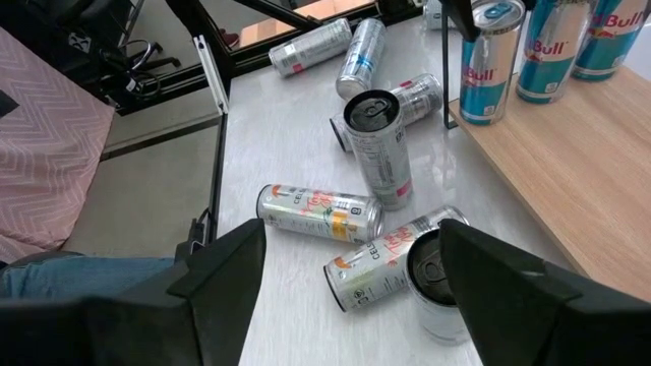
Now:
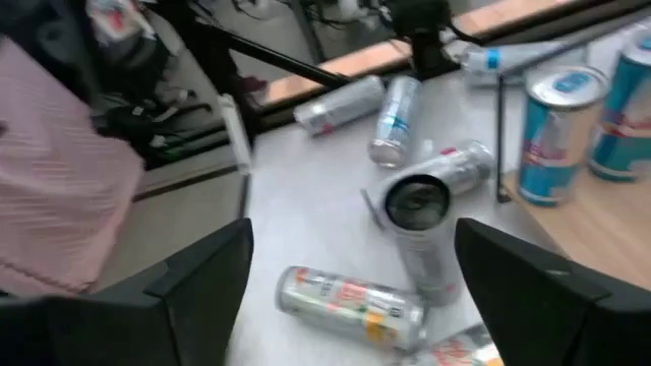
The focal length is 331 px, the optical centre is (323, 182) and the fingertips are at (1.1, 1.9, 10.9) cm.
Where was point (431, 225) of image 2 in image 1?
[382, 126]
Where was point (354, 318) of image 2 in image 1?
[321, 220]
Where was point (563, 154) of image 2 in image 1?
[492, 74]
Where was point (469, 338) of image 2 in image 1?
[414, 225]
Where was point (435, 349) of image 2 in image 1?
[387, 235]
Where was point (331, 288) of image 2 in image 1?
[301, 197]
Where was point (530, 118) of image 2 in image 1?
[466, 43]
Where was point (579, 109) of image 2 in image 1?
[502, 31]
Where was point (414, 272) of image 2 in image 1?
[372, 181]
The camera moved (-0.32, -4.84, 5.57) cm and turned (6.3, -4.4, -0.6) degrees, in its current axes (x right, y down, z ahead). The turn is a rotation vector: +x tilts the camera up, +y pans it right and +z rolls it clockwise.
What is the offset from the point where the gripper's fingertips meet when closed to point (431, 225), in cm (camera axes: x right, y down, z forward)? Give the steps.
Same point in image 1: (382, 126)
Lens distortion: small
Corrected for the turn = (382, 126) rotated by (-6.3, 4.4, 0.6) degrees = (408, 163)
Shift in y = 163 − 225 = -62 px
Pixels from centre = 163 − 182 = -19 px
Depth = (focal length × move down − pixels from centre × move ahead) ÷ shift = (331 × (-4.84) − (-19) × 5.57) ÷ (-62) = (-1602.04 − (-105.83)) ÷ (-62) = -1496.21 ÷ (-62) = 24.1 cm
Right of the camera = (x − centre x) × depth ÷ focal length = (431 − 323) × 24.1 ÷ 331 = 7.9 cm
Down from the camera = (y − centre y) × depth ÷ focal length = (225 − 182) × 24.1 ÷ 331 = 3.1 cm
From the fingertips = (right, down, depth) − fingertips = (7.9, 3.1, 24.1) − (1.1, 1.9, 10.9) = (6.8, 1.2, 13.2) cm
Between the fingers? no
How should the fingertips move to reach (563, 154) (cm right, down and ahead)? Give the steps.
Same point in image 1: (492, 74)
Lens distortion: small
Corrected for the turn = (492, 74) rotated by (-6.3, 4.4, 0.6) degrees = (521, 111)
Shift in y = 111 − 154 = -43 px
Pixels from centre = 111 − 182 = -71 px
Depth = (focal length × move down − pixels from centre × move ahead) ÷ shift = (331 × (-4.84) − (-71) × 5.57) ÷ (-43) = (-1602.04 − (-395.47)) ÷ (-43) = -1206.57 ÷ (-43) = 28.1 cm
Right of the camera ≈ 20.5 cm
Down from the camera ≈ -2.5 cm
From the fingertips = (right, down, depth) − fingertips = (20.5, -2.5, 28.1) − (1.1, 1.9, 10.9) = (19.4, -4.4, 17.2) cm
Between the fingers? no
